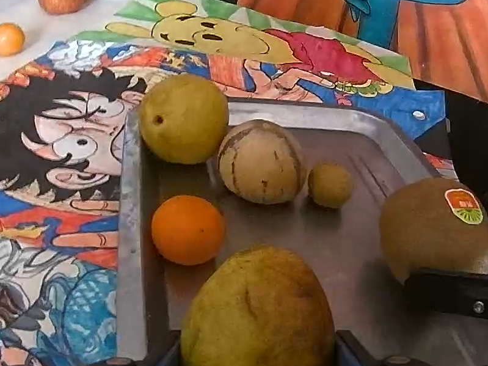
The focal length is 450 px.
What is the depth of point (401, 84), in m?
0.50
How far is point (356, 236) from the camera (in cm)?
24.9
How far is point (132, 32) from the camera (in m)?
0.45
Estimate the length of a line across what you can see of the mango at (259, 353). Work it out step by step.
Real size ≈ 4.4 cm
Edge pixels: (181, 357), (333, 350)
Size in pixels = sqrt((333 - 181)^2 + (357 - 350)^2) = 152 px
